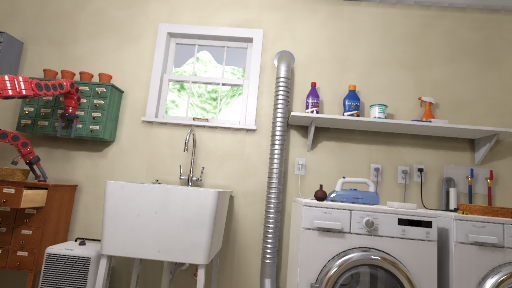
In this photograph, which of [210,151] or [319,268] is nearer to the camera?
[319,268]

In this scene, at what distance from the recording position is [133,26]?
2209 millimetres

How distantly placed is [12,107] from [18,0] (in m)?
0.841

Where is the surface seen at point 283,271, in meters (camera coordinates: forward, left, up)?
(1.914, -0.176, -0.815)

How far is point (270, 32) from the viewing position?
2.162 metres

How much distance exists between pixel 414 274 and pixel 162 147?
5.345ft

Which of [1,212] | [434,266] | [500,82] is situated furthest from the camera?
[500,82]

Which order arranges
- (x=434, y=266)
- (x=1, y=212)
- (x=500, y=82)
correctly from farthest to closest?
(x=500, y=82) → (x=1, y=212) → (x=434, y=266)

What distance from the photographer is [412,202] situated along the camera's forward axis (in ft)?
6.393

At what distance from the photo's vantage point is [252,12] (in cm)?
219.1

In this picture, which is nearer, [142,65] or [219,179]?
[219,179]

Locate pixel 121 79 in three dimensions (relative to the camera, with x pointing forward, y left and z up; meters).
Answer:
(2.150, 0.965, 0.463)

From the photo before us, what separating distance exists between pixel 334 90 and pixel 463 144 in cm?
91.9

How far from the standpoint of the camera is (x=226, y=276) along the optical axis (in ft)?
6.306

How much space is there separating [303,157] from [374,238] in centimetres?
78.8

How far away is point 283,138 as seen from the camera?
1.934 metres

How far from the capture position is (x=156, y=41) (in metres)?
2.167

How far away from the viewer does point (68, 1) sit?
2.260 meters

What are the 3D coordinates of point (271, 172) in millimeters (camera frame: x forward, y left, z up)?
(1899, -98, -181)

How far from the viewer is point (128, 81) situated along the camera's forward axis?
2.146 m

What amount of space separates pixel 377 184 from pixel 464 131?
60.0cm

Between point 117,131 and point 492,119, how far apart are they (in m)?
2.557

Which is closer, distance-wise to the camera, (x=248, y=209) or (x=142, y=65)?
(x=248, y=209)
